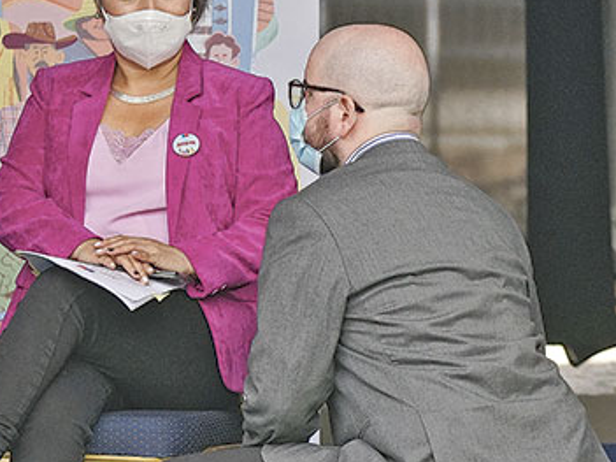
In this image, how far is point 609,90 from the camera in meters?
13.7

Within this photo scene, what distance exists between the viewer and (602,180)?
13.4 meters

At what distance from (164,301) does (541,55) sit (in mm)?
8119

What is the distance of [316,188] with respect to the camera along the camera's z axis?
4.51m

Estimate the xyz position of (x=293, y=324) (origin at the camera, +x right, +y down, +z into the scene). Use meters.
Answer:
(-0.02, 0.13, 4.31)

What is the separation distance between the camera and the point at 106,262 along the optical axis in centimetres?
546

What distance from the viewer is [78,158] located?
19.1ft

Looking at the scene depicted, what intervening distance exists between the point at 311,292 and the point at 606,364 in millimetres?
10596

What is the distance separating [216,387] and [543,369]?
1295 mm

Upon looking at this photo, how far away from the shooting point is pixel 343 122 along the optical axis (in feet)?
15.6

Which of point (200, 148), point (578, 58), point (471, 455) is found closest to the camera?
point (471, 455)

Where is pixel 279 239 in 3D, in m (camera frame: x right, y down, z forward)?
(-0.04, 0.01, 4.44)

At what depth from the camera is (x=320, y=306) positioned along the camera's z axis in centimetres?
429

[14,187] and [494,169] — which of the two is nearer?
[14,187]

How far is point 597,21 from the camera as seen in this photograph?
43.9ft

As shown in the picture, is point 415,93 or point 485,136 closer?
point 415,93

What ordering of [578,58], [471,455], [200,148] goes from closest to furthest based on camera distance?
1. [471,455]
2. [200,148]
3. [578,58]

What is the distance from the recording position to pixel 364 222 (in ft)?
14.3

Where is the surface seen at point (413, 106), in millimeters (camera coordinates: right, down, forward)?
(159, -188, 4701)

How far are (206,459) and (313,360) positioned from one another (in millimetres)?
355

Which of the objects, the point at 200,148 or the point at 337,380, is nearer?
the point at 337,380

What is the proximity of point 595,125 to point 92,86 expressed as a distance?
7.59m

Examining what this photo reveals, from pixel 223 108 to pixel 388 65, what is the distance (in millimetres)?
1260
